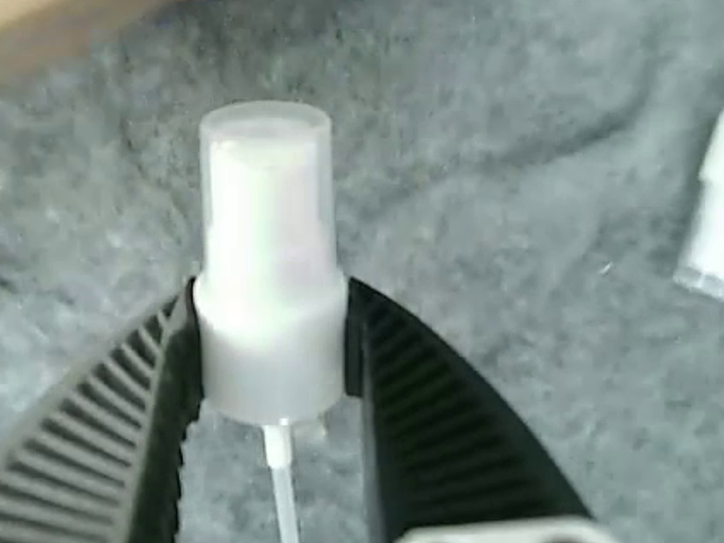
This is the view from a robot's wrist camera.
does the camera sit more than 13 inches from pixel (543, 217)
Options: No | Yes
=> No
How far back from the lens is pixel (444, 164)?
Options: 6.8 inches | 14.4 inches
=> 6.8 inches
For the log: distance between pixel (578, 342) and pixel (543, 217)?
Options: 1.2 inches | 2.2 inches | 3.8 inches
=> 1.2 inches
Where along the depth axis is pixel (86, 204), counting from the camera?
Options: 6.8 inches | 3.8 inches
=> 6.8 inches
Need depth of pixel (111, 35) from the camera.
Options: 6.4 inches | 10.1 inches
=> 6.4 inches
Quick check: how far is pixel (444, 164) from pixel (111, 35)?
Options: 6.3 inches | 3.1 inches | 12.6 inches | 1.5 inches
=> 3.1 inches
Estimate depth: pixel (578, 342).
Options: 7.3 inches | 3.7 inches
=> 7.3 inches
depth of pixel (402, 81)
Options: 9.3 inches | 13.2 inches | 6.6 inches | 18.6 inches
=> 6.6 inches
